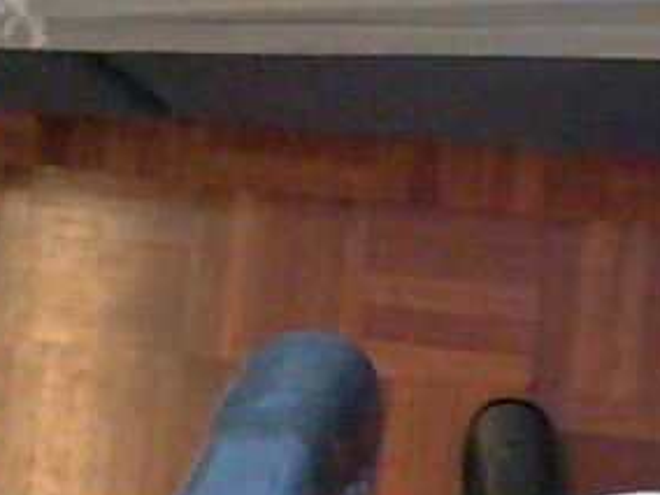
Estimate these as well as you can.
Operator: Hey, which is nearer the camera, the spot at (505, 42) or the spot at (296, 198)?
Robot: The spot at (505, 42) is nearer.
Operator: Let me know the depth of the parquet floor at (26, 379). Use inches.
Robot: Its depth is about 28.0 in.
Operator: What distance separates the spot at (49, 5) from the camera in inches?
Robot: I'd estimate 17.2 in.
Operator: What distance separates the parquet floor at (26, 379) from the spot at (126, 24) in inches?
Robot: About 14.0 in apart.
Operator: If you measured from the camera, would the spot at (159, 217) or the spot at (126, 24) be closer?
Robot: That's the spot at (126, 24).
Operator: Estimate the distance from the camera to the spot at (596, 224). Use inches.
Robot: The camera is 25.8 in from the spot at (596, 224).
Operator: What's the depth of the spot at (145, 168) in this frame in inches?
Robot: Somewhere near 27.7 in.
